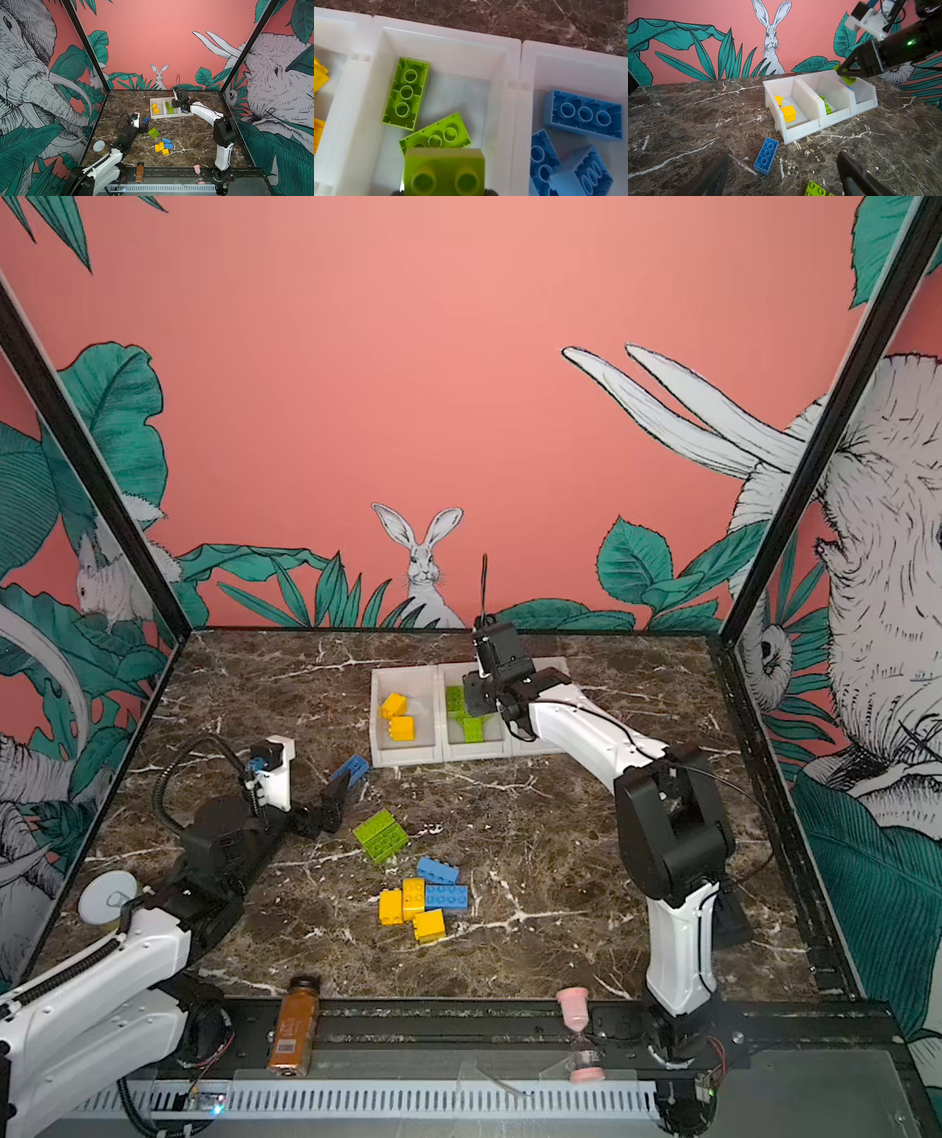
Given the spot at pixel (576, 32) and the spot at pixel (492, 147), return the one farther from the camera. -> spot at pixel (576, 32)
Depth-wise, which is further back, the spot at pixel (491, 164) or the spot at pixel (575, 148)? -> spot at pixel (575, 148)
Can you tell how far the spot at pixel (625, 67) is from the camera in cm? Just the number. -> 18.4
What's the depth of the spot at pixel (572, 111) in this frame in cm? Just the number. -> 23.1
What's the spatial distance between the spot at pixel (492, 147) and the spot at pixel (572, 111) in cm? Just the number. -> 9.7
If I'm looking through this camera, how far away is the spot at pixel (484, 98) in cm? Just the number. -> 24.5
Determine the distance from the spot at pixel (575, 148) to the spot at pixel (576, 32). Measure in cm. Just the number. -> 12.2
